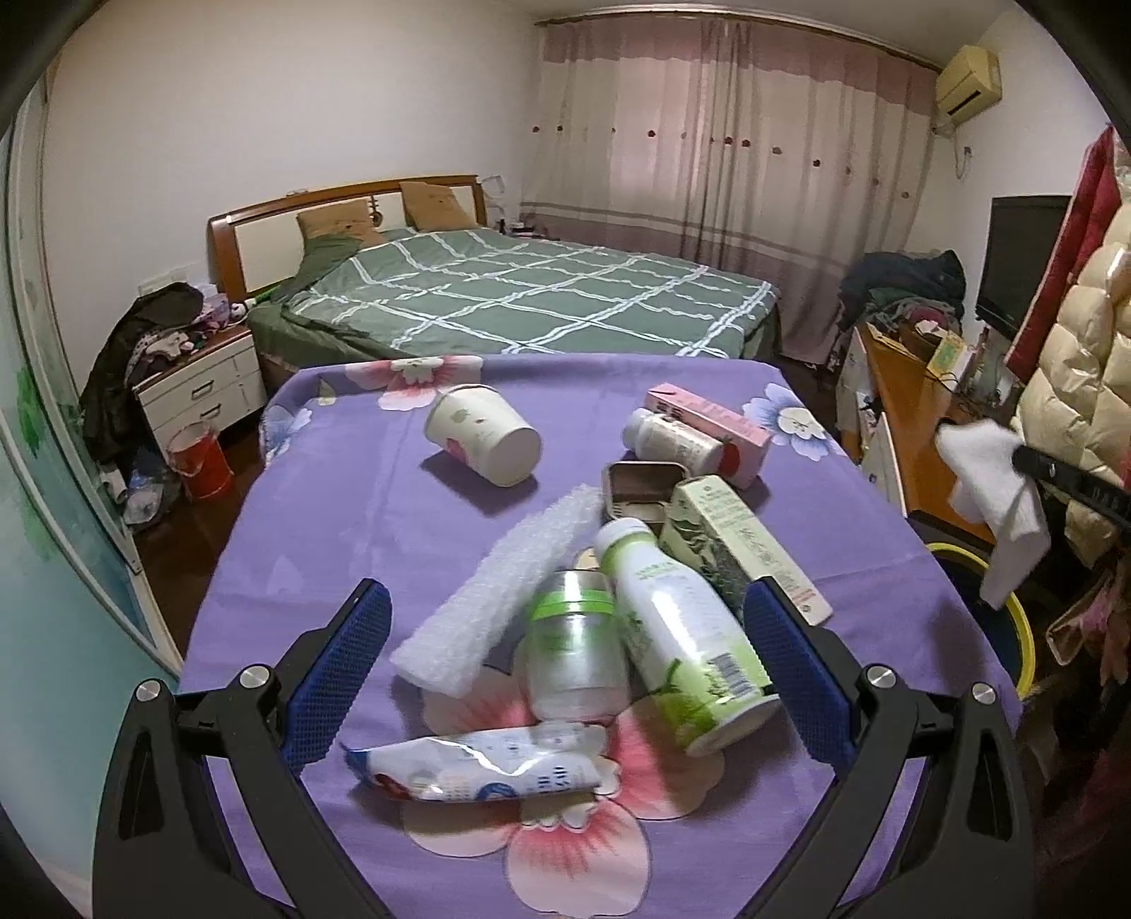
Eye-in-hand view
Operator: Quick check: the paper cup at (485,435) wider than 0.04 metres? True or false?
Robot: true
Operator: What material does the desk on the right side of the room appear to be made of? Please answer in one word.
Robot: Wood
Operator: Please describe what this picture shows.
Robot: A two-jawed gripper is positioned over a table with a purple floral covering that holds bottles, cartons, a cup and other small items, with a bed and curtains in the background.
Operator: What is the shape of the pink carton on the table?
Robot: The pink carton is an elongated rectangular box.
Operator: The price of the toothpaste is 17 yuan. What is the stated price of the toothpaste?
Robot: The stated price of the toothpaste is 17 yuan.
